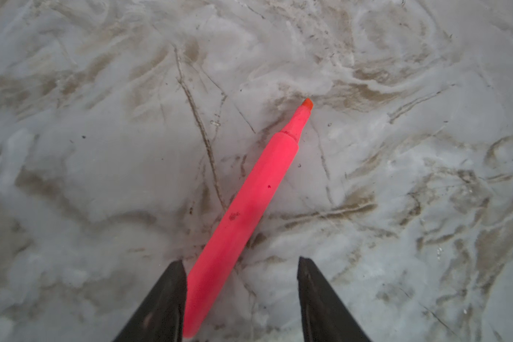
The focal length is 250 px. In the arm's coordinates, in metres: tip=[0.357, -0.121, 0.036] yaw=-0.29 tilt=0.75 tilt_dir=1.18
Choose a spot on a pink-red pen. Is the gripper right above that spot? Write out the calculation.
Pink-red pen: pixel (250, 205)
Going straight down, the gripper lands at: (238, 267)
Offset right in the picture ≈ 0.005 m
Offset up in the picture ≈ 0.025 m
Picture right, in the arm's axes = (cos(yaw), sin(yaw)) = (cos(-0.29), sin(-0.29)) = (0.958, -0.286)
Picture up, in the arm's axes = (-sin(yaw), cos(yaw)) = (0.286, 0.958)
Move = offset right × picture right + offset up × picture up = 0.005 × (0.958, -0.286) + 0.025 × (0.286, 0.958) = (0.012, 0.023) m
Target = tip + move = (0.357, -0.121) + (0.012, 0.023) = (0.369, -0.098) m
Distance to move = √(0.012² + 0.023²) = 0.026 m
Lined up (within 0.02 m)? 0.026 ≥ 0.02, so no
